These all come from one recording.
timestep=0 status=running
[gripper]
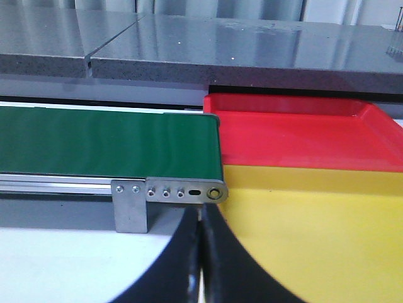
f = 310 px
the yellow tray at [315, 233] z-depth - 338 mm
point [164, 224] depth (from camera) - 346 mm
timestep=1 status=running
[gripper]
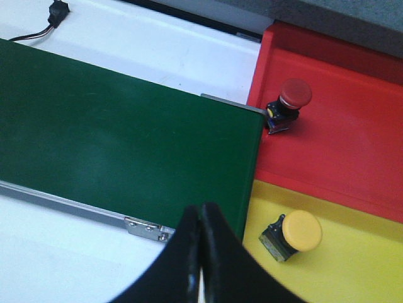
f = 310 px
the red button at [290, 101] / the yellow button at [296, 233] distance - 147 mm
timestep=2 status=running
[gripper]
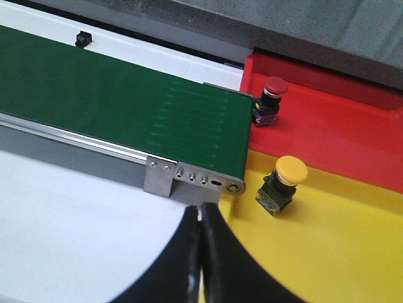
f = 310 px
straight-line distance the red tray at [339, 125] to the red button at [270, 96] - 164 mm
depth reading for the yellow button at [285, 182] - 352 mm
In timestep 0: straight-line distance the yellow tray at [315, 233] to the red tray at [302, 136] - 231 mm
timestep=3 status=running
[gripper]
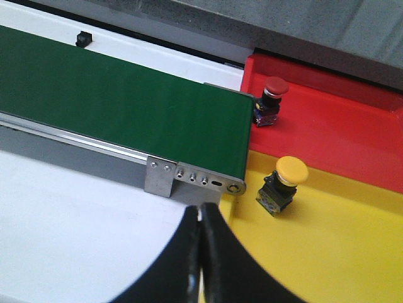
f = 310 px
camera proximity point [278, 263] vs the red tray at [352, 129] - Point [278, 263]
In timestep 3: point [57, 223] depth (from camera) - 343 mm
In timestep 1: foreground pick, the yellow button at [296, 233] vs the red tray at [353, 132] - The yellow button
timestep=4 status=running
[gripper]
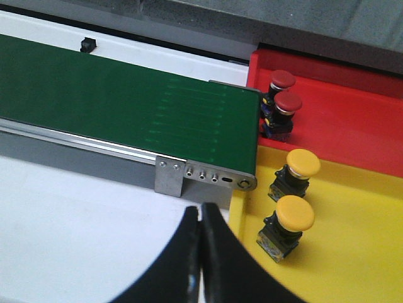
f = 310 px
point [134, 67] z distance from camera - 436 mm
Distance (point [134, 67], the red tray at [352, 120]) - 368 mm
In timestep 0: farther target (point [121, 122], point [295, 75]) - Point [295, 75]
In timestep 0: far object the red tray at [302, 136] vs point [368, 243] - The red tray at [302, 136]
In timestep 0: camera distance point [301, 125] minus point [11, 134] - 203 mm
